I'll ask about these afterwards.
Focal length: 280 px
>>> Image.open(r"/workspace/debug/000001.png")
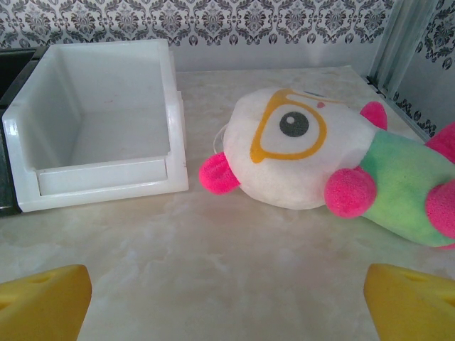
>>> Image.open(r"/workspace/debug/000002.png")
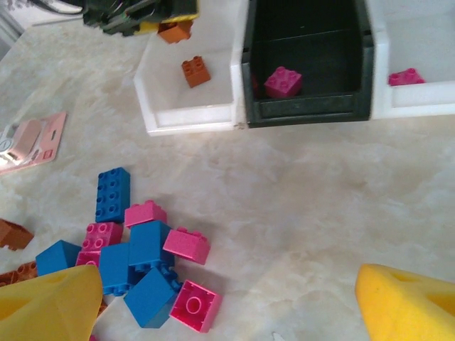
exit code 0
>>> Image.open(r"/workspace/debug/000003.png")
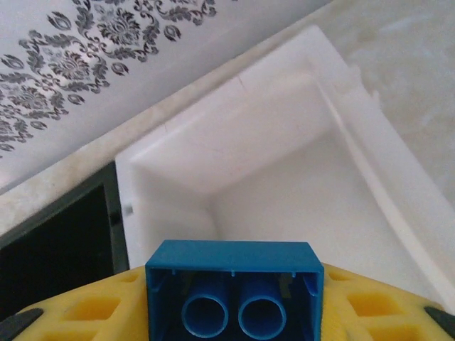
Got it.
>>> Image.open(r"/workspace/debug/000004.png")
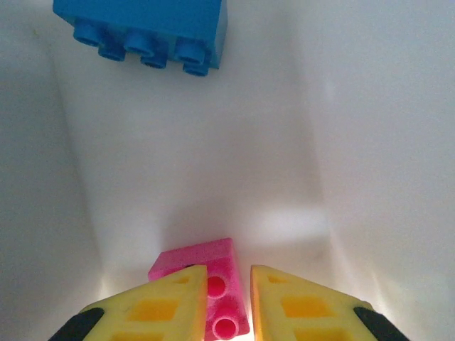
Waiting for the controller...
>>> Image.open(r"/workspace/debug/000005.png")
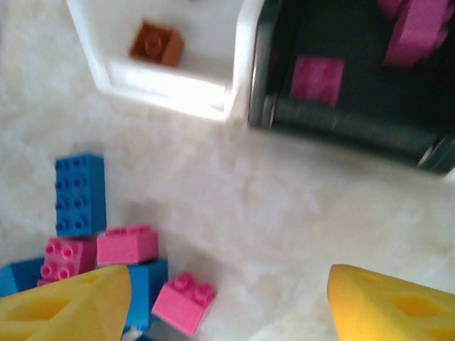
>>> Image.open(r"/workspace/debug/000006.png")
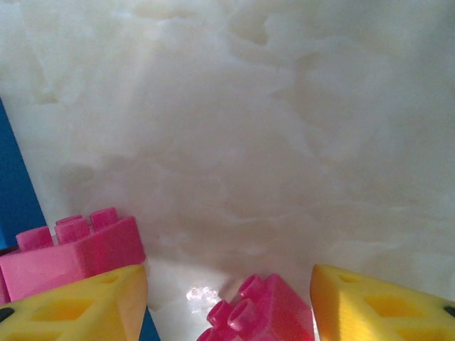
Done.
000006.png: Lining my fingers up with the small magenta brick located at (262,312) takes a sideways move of 1 centimetre to the right.
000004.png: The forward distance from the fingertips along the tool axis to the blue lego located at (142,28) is 2 centimetres.
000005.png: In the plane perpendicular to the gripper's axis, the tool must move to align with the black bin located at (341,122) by 7 centimetres to the right and 3 centimetres up.
